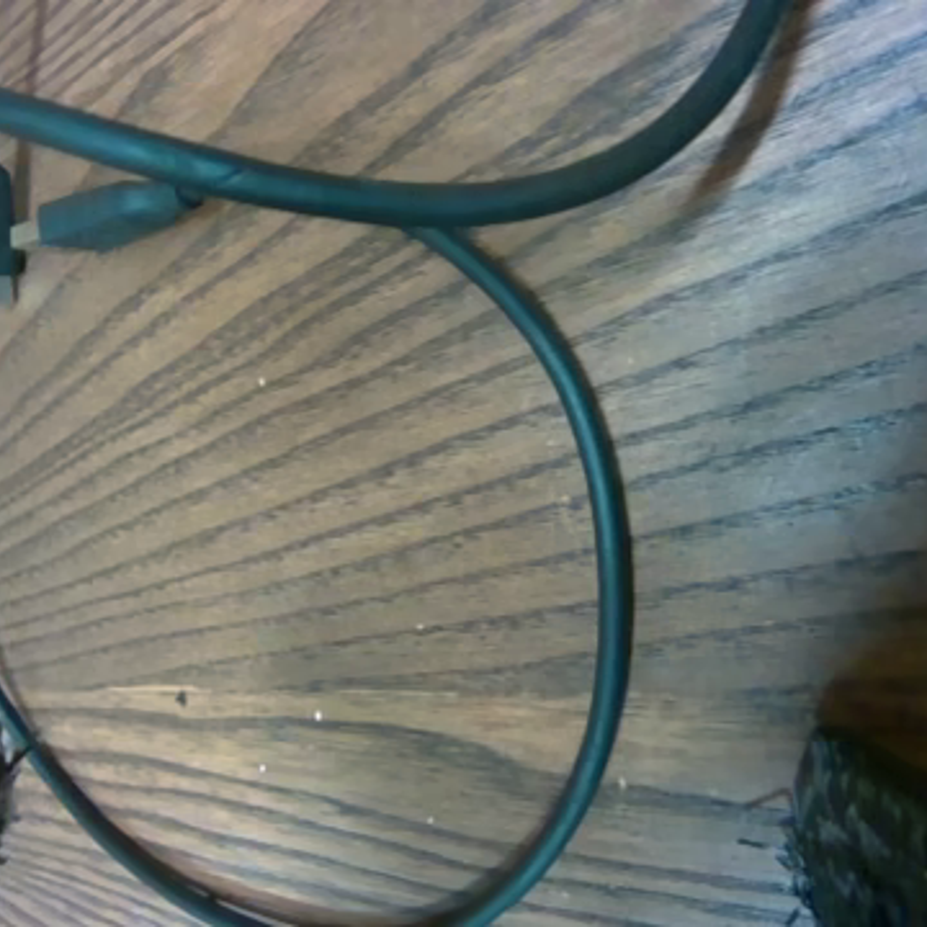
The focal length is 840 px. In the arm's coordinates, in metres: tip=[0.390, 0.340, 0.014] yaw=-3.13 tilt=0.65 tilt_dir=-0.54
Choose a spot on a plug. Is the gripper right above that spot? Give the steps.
Plug: pixel (117, 215)
Going straight down, the gripper lands at: (535, 680)
Gap right in the picture ≈ -0.081 m
Gap up in the picture ≈ 0.073 m
Picture right, in the arm's axes = (cos(yaw), sin(yaw)) = (cos(-3.13), sin(-3.13)) = (-1.000, -0.012)
Picture up, in the arm's axes = (-sin(yaw), cos(yaw)) = (0.012, -1.000)
Move = gap right × picture right + gap up × picture up = -0.081 × (-1.000, -0.012) + 0.073 × (0.012, -1.000) = (0.082, -0.072) m
New position = tip + move = (0.390, 0.340) + (0.082, -0.072) = (0.472, 0.268) m
Distance to move = √(0.082² + (-0.072)²) = 0.109 m
Lined up (within 0.02 m)? 0.109 ≥ 0.02, so no
